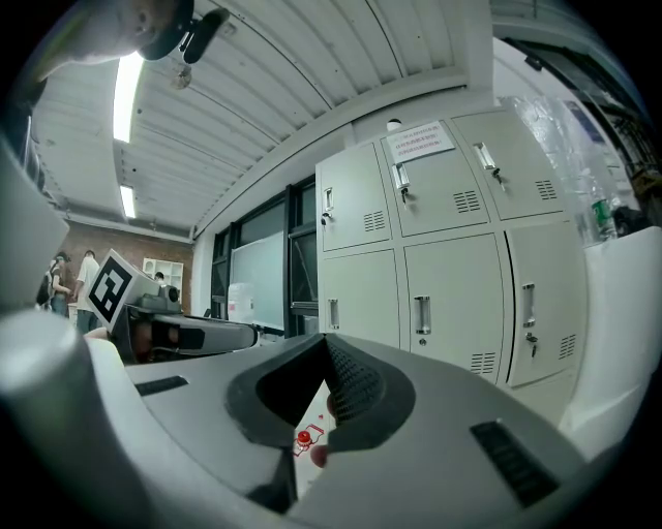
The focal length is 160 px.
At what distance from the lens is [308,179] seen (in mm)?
1845

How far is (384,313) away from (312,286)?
133.5 centimetres

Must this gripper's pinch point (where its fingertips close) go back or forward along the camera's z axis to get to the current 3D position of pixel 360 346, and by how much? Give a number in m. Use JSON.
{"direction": "back", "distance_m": 0.018}

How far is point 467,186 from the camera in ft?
1.14

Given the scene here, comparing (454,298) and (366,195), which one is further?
(366,195)

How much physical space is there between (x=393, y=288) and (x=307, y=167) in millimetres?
1740

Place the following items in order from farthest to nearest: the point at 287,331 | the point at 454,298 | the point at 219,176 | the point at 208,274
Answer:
the point at 208,274 > the point at 219,176 > the point at 287,331 > the point at 454,298

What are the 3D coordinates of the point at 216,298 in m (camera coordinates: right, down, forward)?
(-2.473, 0.886, 2.981)

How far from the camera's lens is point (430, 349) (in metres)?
0.35

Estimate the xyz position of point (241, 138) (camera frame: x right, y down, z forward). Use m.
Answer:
(-0.997, -1.379, 1.398)

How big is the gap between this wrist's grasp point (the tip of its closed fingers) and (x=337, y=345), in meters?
0.02

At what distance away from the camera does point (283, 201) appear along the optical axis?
2.18 metres

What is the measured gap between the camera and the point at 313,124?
133.2 centimetres

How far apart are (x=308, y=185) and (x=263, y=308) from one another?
5.873ft

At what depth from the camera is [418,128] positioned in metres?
0.44

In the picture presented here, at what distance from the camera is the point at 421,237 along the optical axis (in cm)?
41.5

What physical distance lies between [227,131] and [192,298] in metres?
3.89

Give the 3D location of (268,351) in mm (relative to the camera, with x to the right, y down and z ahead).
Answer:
(-32, 50, 73)

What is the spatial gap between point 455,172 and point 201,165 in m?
2.67

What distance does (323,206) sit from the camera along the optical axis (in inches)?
25.12

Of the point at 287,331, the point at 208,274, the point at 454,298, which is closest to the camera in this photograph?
the point at 454,298

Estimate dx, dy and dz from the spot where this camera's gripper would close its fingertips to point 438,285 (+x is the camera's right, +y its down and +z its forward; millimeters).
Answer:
(309, 22, 266)

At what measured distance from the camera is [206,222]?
2.98 m

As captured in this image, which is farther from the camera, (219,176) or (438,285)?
(219,176)

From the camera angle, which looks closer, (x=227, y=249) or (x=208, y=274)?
(x=227, y=249)

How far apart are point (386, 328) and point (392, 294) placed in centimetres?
10.4

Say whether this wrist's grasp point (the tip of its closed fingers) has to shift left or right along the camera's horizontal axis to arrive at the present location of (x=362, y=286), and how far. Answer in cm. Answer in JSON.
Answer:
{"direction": "right", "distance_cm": 11.9}
